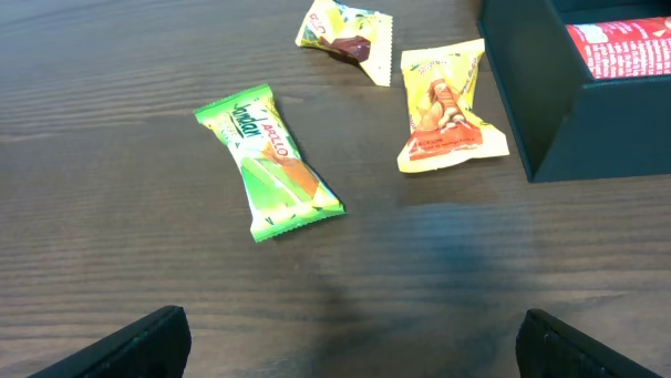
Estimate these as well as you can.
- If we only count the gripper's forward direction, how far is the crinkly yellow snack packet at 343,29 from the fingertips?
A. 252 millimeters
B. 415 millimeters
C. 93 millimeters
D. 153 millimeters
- A.
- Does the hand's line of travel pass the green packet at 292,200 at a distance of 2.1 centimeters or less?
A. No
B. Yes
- A.
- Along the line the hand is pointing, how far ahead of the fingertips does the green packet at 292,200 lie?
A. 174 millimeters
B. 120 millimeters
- B.
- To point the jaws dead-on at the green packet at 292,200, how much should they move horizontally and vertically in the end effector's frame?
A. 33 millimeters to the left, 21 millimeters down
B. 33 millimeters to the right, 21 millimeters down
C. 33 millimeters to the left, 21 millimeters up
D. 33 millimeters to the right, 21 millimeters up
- A.
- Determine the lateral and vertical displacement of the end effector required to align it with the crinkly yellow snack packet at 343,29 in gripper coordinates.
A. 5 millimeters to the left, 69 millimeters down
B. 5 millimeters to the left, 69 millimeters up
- B.
